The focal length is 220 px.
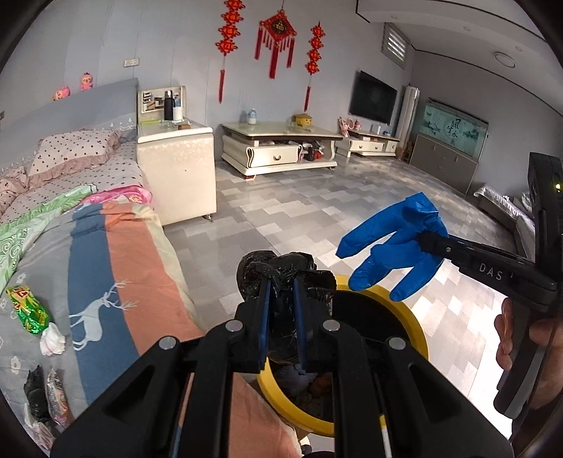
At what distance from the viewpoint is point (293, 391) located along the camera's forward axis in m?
0.386

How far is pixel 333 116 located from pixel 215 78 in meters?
1.977

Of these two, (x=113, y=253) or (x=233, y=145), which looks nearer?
(x=113, y=253)

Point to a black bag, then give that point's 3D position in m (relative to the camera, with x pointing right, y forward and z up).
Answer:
(281, 271), at (-0.001, 0.138, -0.027)

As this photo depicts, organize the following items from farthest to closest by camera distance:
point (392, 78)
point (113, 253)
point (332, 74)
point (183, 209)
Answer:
1. point (392, 78)
2. point (332, 74)
3. point (183, 209)
4. point (113, 253)

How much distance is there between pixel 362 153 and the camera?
345.7 centimetres

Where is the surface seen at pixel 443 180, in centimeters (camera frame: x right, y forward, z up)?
(334.3, 351.0, 101.1)

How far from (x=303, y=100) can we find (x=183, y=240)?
248.5 centimetres

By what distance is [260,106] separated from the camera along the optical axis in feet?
7.668

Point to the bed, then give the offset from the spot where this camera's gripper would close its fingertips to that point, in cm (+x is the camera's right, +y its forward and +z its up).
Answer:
[116, 253], offset (-36.5, 23.9, -2.0)

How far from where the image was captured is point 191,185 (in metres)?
1.196

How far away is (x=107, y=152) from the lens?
1.030m

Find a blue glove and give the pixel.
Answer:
(390, 243)

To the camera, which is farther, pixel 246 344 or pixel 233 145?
pixel 233 145

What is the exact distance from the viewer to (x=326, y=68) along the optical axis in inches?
97.69

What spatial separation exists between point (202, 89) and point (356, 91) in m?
2.566

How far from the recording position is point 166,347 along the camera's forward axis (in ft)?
0.200

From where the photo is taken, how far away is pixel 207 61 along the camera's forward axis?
5.435 feet

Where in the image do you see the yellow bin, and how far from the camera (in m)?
[415,324], 0.291 m

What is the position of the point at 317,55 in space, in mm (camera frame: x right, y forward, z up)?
(487, 2267, 2416)

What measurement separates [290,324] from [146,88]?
7.776 ft
